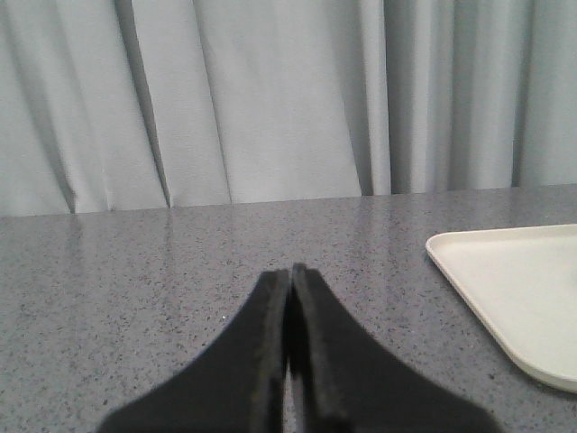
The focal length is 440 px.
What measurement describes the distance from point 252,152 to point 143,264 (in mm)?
245

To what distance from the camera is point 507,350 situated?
265 millimetres

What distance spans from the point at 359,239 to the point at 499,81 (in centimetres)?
31.4

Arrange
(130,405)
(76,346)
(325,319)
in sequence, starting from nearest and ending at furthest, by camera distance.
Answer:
(130,405), (325,319), (76,346)

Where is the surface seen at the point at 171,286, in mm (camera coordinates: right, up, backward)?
(-105, -80, -396)

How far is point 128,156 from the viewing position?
616mm

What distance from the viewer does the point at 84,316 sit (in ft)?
1.162

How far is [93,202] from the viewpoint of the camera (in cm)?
64.2

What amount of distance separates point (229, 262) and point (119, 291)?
0.103m

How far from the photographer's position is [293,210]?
0.588m

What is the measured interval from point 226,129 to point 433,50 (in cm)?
30.1

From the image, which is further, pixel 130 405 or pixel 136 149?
pixel 136 149

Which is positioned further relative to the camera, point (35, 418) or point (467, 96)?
point (467, 96)

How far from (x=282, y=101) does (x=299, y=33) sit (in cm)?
8.9

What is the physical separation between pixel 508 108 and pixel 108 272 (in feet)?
1.802

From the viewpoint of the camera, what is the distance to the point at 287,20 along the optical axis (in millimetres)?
572

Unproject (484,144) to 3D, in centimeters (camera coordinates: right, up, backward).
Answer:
(27.7, 7.3, -63.1)

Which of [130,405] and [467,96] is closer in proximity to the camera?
[130,405]

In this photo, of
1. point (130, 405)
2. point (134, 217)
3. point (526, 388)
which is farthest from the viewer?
point (134, 217)

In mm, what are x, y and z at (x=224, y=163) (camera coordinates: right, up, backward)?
(-93, 47, -636)

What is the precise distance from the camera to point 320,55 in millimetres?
585

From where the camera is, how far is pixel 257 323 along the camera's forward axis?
3.46 inches

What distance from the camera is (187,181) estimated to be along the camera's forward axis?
626 millimetres
